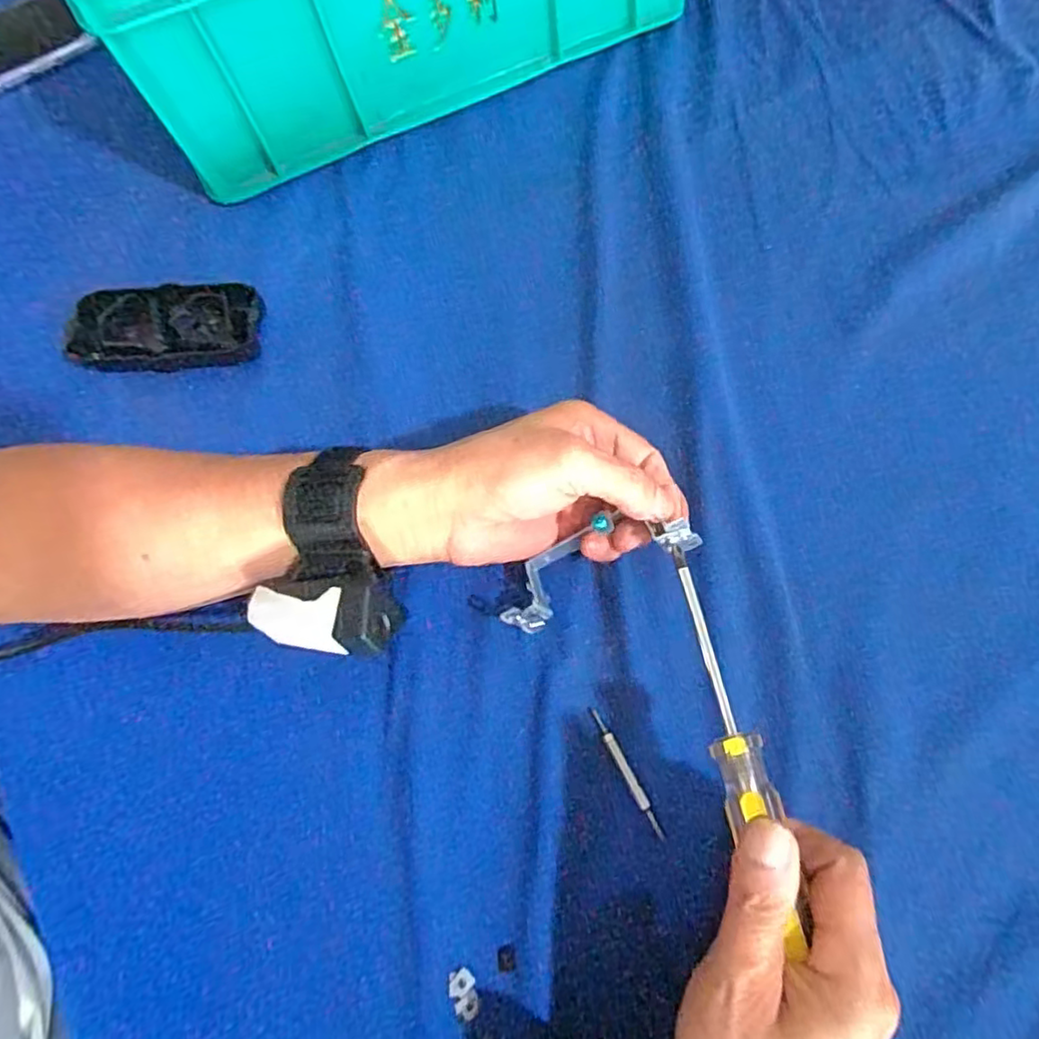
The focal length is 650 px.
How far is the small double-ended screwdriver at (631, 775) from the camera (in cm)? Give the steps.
Edges: (592, 709), (663, 840)
True span across the line of sight ≈ 7.5 cm
Span in the image = sqrt((663 - 592)^2 + (840 - 709)^2) = 149 px
Distance = focal length * true span / span in the image = 650 * 7.5 / 149 = 32.7 cm
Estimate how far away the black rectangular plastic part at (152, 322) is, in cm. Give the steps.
Edges: (66, 327), (262, 327)
True span across the line of sight ≈ 12.3 cm
Span in the image = 262 - 66 = 196 px
Distance = focal length * true span / span in the image = 650 * 12.3 / 196 = 40.8 cm
